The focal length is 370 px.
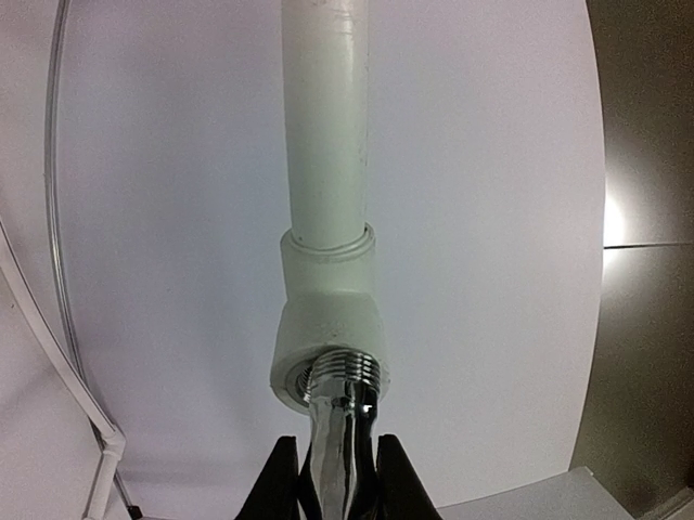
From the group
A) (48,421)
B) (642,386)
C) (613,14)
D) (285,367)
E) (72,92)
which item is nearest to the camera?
(285,367)

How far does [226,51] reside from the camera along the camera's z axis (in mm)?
455

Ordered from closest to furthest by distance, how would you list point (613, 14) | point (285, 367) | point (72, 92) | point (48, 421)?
point (285, 367) → point (48, 421) → point (72, 92) → point (613, 14)

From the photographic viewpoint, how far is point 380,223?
20.27 inches

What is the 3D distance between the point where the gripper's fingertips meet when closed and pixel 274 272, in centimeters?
42.9

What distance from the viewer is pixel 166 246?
49.1cm

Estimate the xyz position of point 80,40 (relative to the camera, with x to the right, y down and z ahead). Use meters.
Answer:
(-0.408, -0.348, 0.421)

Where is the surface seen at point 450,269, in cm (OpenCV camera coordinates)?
(16.4, 1.3, 53.6)

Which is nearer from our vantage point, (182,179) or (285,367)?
(285,367)

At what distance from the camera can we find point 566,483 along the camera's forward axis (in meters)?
0.603

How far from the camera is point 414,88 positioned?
48.9 cm

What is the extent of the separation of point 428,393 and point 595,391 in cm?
43.9

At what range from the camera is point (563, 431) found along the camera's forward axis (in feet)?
2.031

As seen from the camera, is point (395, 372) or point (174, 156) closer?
point (174, 156)

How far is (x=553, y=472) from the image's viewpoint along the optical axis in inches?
25.11

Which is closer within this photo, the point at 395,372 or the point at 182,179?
the point at 182,179

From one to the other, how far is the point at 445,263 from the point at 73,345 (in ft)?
1.944

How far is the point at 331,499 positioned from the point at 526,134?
589mm

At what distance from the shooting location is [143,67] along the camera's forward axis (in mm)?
445

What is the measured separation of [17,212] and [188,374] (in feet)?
1.119

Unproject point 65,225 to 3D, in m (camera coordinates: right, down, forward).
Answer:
(-0.420, -0.054, 0.468)

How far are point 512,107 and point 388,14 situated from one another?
23.6 centimetres

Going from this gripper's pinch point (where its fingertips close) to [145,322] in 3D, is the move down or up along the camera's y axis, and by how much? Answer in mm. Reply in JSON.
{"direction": "down", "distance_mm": 41}

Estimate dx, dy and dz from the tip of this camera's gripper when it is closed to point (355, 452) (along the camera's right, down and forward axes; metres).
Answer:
(0.002, -0.005, -0.012)

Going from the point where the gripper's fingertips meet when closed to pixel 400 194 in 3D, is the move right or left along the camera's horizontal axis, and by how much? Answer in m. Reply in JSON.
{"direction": "right", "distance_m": 0.083}

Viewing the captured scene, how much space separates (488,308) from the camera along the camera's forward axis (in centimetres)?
55.2

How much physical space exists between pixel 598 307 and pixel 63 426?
90.6 cm
